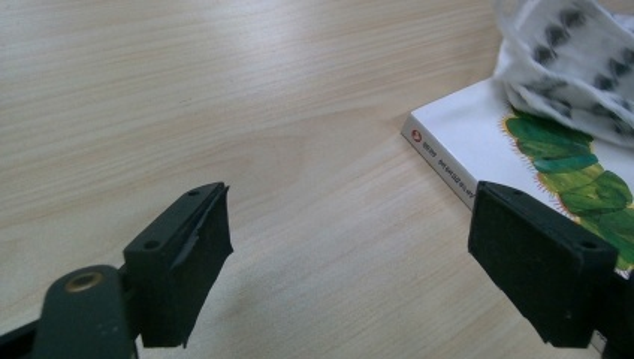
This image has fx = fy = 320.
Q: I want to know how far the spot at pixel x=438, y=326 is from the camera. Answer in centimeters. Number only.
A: 12.3
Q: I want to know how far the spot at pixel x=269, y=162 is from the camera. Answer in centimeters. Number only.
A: 15.5
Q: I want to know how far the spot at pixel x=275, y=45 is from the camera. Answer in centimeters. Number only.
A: 20.0
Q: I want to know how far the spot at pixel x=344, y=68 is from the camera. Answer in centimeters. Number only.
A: 19.6
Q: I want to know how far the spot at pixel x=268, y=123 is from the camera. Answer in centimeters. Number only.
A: 16.7
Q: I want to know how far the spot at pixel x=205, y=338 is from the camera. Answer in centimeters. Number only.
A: 11.3
